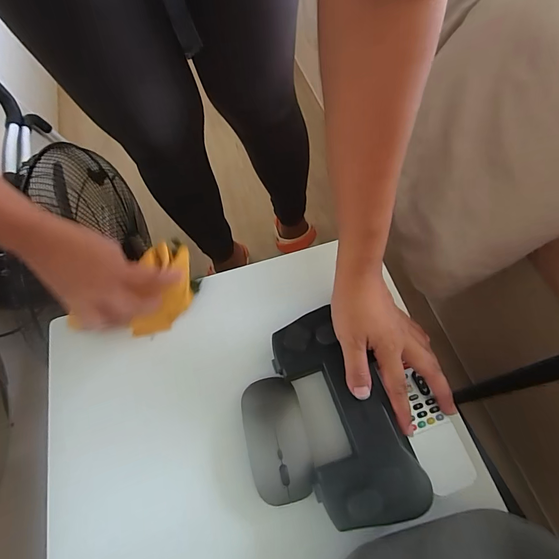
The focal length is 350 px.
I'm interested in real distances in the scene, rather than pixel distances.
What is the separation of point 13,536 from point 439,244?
0.725 meters

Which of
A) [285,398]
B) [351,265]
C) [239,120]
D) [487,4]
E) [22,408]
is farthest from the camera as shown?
[22,408]

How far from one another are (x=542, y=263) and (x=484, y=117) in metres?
0.204

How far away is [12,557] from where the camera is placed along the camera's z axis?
1.616 feet

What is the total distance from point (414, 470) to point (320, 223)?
2.350 ft

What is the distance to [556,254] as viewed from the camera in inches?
16.71

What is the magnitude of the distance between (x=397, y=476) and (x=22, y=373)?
26.10 inches

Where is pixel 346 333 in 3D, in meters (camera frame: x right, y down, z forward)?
(0.060, 0.048, 0.309)

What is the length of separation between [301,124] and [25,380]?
678 millimetres

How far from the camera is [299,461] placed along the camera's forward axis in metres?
0.316

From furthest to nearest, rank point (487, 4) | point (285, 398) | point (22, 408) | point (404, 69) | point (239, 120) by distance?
point (22, 408), point (239, 120), point (487, 4), point (285, 398), point (404, 69)

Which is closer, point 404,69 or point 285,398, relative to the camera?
point 404,69

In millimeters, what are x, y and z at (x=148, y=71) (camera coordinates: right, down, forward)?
(-153, -241, 405)

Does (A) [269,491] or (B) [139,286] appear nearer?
(A) [269,491]

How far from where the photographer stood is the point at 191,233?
2.291 feet

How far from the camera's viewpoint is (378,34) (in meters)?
0.224

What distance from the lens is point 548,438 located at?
1.828 ft

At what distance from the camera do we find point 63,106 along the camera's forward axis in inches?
47.75

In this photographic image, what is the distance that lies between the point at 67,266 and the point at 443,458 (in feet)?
1.268

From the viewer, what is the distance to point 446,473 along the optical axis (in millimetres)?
299

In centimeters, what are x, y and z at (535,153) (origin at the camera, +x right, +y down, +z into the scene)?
(26.1, -12.8, 35.5)

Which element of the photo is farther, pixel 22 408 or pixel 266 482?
pixel 22 408

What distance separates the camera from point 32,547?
0.517m
